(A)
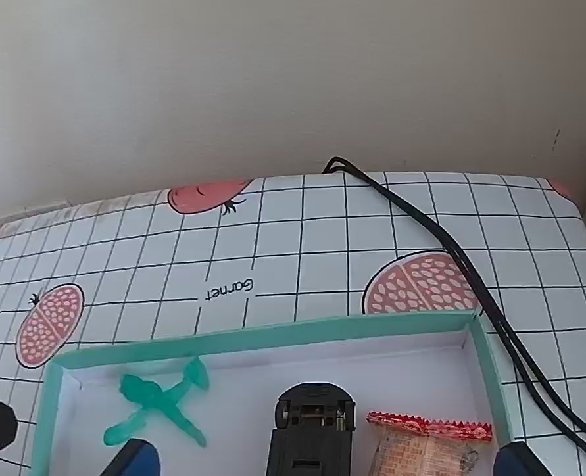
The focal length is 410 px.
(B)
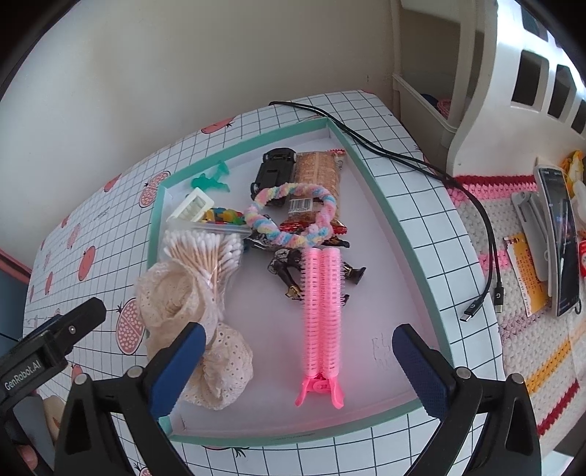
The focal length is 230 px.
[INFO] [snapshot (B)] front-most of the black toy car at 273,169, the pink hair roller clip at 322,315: The pink hair roller clip
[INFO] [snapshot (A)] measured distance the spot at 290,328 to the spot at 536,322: 135 millimeters
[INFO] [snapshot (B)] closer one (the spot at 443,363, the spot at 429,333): The spot at 443,363
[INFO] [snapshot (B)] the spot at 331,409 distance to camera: 138 millimeters
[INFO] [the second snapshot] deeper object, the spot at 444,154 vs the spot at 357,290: The spot at 444,154
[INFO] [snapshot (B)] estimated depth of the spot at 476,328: 138 millimeters
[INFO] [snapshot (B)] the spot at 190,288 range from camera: 144 millimeters
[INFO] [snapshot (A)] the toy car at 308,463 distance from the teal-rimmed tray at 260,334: 65 millimeters
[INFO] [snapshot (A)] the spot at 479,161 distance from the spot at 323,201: 172 millimeters
